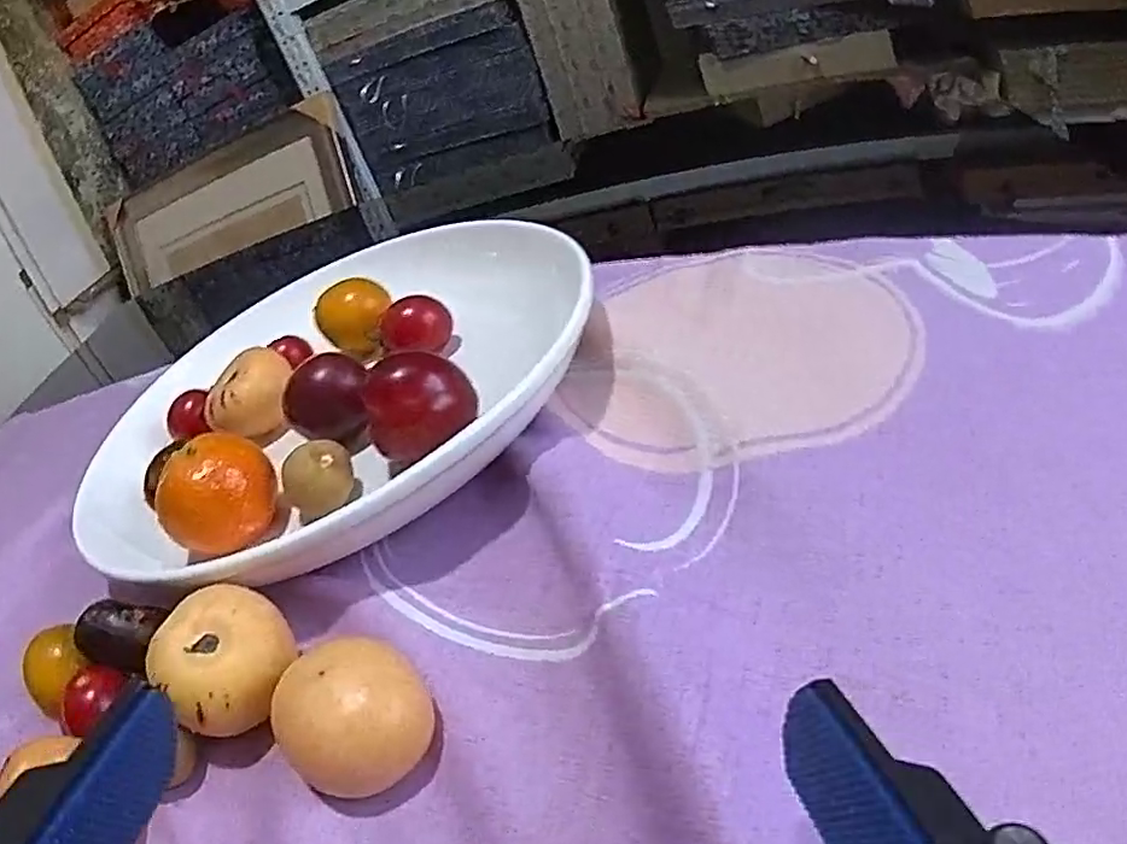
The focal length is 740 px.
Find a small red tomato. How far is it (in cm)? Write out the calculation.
Location: (413, 322)
Endpoints: (379, 324), (453, 324)
Apparent span = 453 − 379 = 74 px
True span ≈ 3.3 cm
Depth = focal length × true span / apparent span = 740 × 3.3 / 74 = 33.0 cm
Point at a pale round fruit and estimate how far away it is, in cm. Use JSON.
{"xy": [352, 714], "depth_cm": 17.2}
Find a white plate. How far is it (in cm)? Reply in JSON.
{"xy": [513, 285], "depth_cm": 34.3}
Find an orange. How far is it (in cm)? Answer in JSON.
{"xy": [219, 480], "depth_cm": 25.6}
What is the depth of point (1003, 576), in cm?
15.4
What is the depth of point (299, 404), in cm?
29.2
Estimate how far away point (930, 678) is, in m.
0.145
